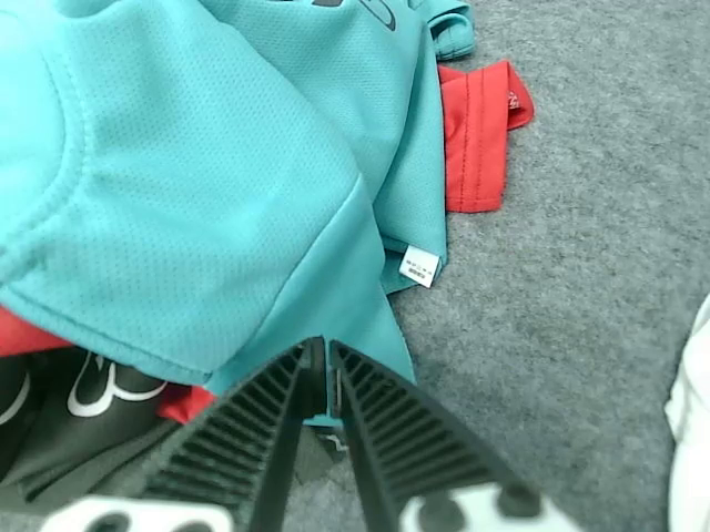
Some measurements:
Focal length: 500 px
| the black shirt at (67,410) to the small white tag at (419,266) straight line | 0.12 m. |
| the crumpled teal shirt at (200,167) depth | 0.12 m. |
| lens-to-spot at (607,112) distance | 0.25 m. |
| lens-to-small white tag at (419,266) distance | 0.19 m. |
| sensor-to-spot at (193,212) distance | 0.11 m. |
